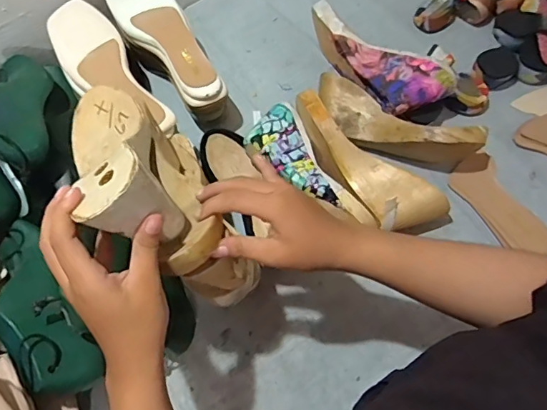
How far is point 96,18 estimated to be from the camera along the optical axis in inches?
25.55

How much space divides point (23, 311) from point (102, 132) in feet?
0.639

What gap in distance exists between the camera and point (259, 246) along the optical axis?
15.78 inches

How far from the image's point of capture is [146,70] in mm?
755

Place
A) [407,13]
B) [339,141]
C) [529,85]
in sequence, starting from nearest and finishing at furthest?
1. [339,141]
2. [529,85]
3. [407,13]

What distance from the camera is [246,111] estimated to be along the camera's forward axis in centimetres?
72.0

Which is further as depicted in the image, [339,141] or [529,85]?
[529,85]

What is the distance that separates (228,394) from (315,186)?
0.269 metres

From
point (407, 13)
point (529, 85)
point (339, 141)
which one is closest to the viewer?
point (339, 141)

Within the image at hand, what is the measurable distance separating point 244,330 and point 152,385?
26.4 cm

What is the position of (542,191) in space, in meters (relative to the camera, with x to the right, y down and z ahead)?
(0.368, -0.021, 0.641)

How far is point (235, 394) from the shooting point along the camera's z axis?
1.911 ft

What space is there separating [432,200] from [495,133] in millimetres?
179

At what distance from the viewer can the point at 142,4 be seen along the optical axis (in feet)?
2.145

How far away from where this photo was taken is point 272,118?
638 mm

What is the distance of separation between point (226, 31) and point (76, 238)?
54.1cm

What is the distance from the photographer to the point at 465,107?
671 mm

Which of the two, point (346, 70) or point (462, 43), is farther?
point (462, 43)

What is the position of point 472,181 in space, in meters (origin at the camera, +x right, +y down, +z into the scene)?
(0.271, -0.035, 0.638)

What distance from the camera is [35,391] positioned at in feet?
1.531

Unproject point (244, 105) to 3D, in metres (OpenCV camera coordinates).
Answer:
(-0.044, -0.157, 0.724)

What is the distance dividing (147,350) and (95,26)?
1.594ft

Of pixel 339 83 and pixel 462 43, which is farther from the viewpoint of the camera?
pixel 462 43
